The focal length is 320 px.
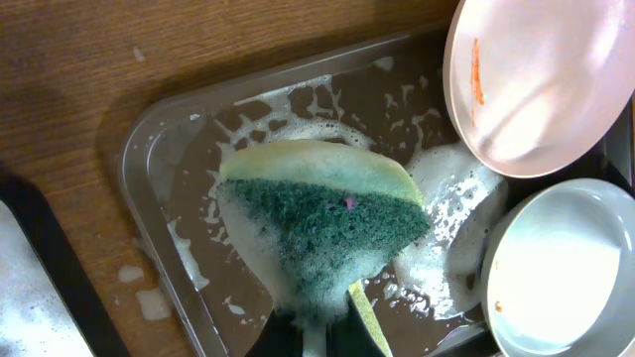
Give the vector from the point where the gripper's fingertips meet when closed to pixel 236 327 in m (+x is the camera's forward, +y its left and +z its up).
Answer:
(0.154, 0.062, -0.082)

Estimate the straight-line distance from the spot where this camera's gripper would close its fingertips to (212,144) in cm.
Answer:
15.5

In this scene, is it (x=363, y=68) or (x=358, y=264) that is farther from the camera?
(x=363, y=68)

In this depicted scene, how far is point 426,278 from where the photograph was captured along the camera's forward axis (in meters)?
0.28

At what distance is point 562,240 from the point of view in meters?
0.31

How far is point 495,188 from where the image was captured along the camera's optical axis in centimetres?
28.6

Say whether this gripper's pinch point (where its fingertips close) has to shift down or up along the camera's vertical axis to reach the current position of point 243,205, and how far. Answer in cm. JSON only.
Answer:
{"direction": "up", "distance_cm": 2.7}

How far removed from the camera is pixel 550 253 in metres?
0.31

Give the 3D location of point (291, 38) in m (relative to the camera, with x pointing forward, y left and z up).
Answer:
(0.223, 0.019, 0.098)

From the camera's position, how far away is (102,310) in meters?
0.22

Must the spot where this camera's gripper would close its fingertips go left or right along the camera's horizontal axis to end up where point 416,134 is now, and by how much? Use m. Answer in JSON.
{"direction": "right", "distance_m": 0.079}

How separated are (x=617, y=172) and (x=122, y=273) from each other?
0.45 meters

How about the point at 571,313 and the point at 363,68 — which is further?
the point at 571,313

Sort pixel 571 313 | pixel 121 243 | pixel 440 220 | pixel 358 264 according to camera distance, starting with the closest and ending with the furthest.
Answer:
pixel 358 264
pixel 121 243
pixel 440 220
pixel 571 313

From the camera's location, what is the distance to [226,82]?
21.3 centimetres

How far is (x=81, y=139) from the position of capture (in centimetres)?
20.3

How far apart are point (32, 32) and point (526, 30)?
13.35 inches

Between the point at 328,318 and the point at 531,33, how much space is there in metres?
0.29

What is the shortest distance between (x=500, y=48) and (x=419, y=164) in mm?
108

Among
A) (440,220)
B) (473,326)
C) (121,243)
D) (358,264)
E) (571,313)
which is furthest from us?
(571,313)

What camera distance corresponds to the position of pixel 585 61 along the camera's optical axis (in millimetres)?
275

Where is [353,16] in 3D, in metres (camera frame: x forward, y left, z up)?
(0.230, -0.026, 0.117)

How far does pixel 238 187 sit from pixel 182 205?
0.528ft

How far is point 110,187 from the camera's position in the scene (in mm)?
212

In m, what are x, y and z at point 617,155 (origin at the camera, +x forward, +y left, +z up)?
(0.311, -0.293, 0.024)

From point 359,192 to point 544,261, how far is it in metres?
0.32

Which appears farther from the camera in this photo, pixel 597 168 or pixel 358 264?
pixel 597 168
